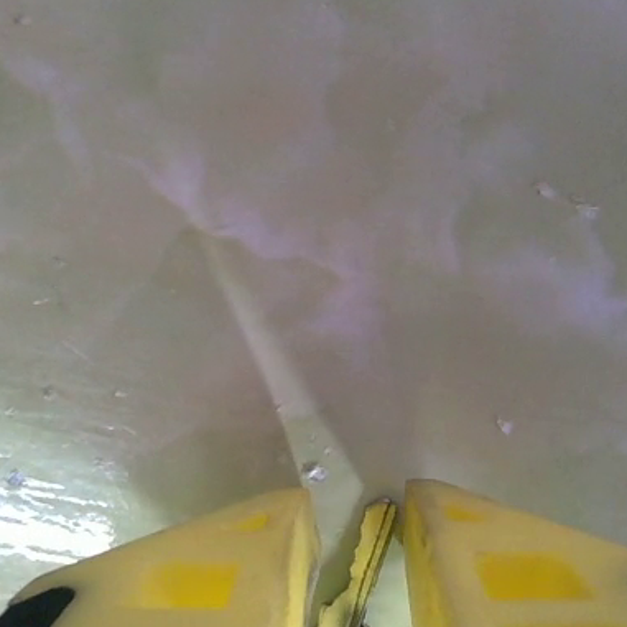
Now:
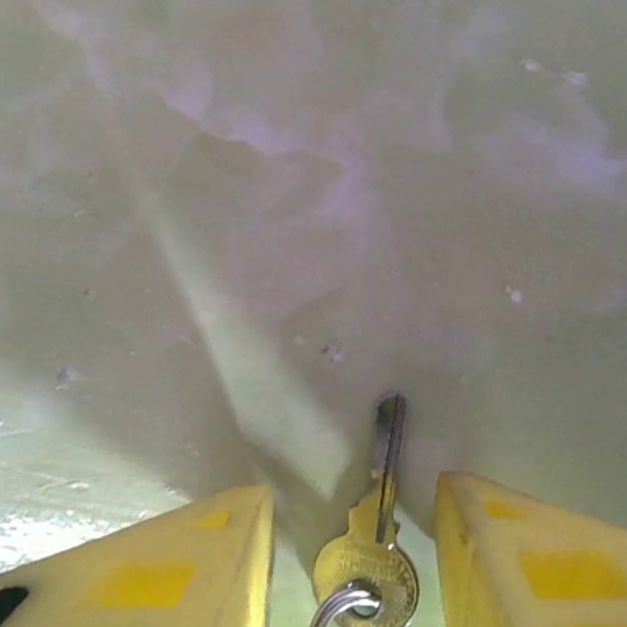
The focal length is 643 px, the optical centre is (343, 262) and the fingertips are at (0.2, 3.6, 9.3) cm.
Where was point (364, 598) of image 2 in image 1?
out of view
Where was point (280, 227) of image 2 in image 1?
[270, 338]
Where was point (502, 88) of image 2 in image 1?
[516, 212]
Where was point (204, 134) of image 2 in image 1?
[193, 226]
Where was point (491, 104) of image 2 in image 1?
[502, 229]
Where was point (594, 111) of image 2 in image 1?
[602, 247]
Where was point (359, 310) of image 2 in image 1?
[348, 430]
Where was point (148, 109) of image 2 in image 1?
[129, 190]
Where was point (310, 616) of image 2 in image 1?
out of view
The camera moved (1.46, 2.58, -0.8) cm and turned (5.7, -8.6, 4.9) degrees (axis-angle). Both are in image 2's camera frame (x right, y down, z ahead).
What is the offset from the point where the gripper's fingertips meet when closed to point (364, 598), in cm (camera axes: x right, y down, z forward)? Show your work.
Match in image 1: out of view, so can't triangulate
Depth by eye ~ 9.1 cm
Right of the camera = (x - centre x) * depth / focal length = (364 - 343) * 9.1 / 643 = 0.3 cm
Down from the camera = (y - centre y) * depth / focal length = (598 - 262) * 9.1 / 643 = 4.8 cm
From the fingertips = (right, down, depth) - fingertips = (0.3, 4.8, 9.1) - (0.2, 3.6, 9.3) = (0.1, 1.2, -0.2) cm
Between the fingers? maybe
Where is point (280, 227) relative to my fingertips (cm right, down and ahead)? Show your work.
Match in image 1: (270, 338)
Lens distortion: small
Corrected for the turn = (270, 338) rotated by (-5.7, 8.6, -4.9) degrees = (376, 405)
Parallax in y = 405 - 227 = 178 px
Pixels from centre = 405 - 262 = 143 px
Depth = (focal length * move down - pixels from centre * move ahead) / parallax = (643 * 2.58 - 143 * (-0.8)) / 178 = (1658.94 - (-114.4)) / 178 = 1773.34 / 178 = 10.0 cm
Right of the camera = (x - centre x) * depth / focal length = (280 - 343) * 10.0 / 643 = -1.0 cm
Down from the camera = (y - centre y) * depth / focal length = (227 - 262) * 10.0 / 643 = -0.5 cm
From the fingertips = (right, down, depth) - fingertips = (-1.0, -0.5, 10.0) - (0.2, 3.6, 9.3) = (-1.2, -4.1, 0.7) cm
Between the fingers? no
